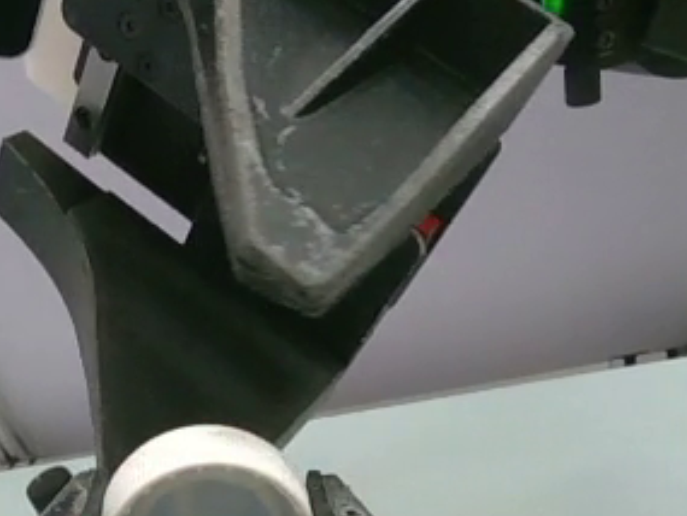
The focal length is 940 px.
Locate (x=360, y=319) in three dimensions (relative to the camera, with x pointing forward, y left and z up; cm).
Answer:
(21.8, -0.3, -1.4)

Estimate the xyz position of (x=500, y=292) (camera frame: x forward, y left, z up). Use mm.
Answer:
(785, -124, -30)

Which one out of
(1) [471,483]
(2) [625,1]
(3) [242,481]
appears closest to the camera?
(3) [242,481]

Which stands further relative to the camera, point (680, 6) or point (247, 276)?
point (680, 6)

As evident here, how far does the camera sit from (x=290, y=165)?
14.5 cm

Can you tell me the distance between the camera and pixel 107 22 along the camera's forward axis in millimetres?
224

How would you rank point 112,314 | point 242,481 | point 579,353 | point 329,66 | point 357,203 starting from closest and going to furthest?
point 242,481 < point 357,203 < point 329,66 < point 112,314 < point 579,353

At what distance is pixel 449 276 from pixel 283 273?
26.29 inches

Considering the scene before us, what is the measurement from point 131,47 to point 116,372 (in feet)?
0.267

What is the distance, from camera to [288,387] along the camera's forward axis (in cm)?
20.8

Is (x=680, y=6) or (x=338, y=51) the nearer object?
(x=338, y=51)

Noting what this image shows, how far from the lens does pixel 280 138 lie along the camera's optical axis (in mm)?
148

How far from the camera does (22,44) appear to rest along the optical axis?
0.251 meters

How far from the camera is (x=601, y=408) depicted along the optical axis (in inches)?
26.57

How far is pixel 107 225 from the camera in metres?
0.223

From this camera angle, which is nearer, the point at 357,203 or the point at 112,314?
the point at 357,203

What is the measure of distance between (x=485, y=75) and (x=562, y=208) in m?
0.580

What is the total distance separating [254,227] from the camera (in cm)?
13.0

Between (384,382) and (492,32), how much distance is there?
0.689m

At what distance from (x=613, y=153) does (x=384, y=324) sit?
23.0cm

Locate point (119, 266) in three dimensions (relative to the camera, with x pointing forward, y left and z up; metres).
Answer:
(0.212, 0.051, -0.002)

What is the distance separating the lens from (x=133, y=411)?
0.592 ft

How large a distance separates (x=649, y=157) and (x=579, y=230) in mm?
71
